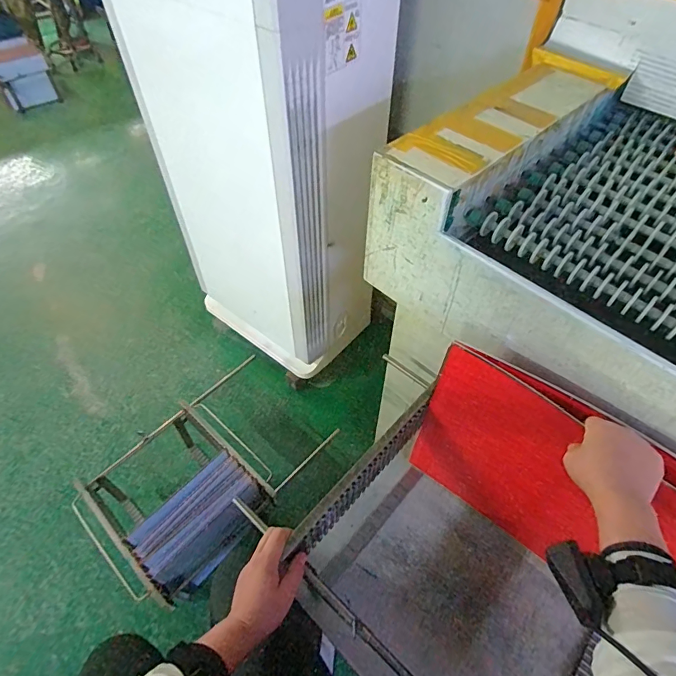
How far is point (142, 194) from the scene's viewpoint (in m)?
2.595

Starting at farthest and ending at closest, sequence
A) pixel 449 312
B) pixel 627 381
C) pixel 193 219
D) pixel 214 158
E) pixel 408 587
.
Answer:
pixel 193 219
pixel 214 158
pixel 408 587
pixel 449 312
pixel 627 381

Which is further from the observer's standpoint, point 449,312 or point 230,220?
point 230,220

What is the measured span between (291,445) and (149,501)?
491 mm

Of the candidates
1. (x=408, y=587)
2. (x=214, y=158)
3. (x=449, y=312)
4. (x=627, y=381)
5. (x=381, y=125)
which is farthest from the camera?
(x=214, y=158)

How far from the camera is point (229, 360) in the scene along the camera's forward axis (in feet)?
5.773

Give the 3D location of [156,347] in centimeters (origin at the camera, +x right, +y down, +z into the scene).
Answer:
(-74.6, 4.0, 180.9)

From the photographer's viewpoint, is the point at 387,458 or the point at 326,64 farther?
the point at 326,64

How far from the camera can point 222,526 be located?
1.190m

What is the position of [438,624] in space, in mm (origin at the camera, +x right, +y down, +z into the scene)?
(181, 514, 783)

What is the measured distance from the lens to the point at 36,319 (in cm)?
191.8

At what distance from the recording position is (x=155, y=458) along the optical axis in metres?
1.506

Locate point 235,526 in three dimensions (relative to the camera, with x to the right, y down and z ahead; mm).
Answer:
(-290, 534, 1240)

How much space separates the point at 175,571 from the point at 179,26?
1324mm

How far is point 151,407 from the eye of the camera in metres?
1.633

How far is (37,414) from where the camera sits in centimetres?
163.9

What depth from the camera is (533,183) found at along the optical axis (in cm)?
78.0

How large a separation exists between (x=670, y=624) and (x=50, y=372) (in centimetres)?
196.6

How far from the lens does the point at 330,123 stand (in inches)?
38.28

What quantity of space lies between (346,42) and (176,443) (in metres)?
1.303

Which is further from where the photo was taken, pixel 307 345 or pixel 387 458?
pixel 307 345

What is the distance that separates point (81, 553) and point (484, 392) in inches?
52.02

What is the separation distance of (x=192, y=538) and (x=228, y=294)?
2.738 feet
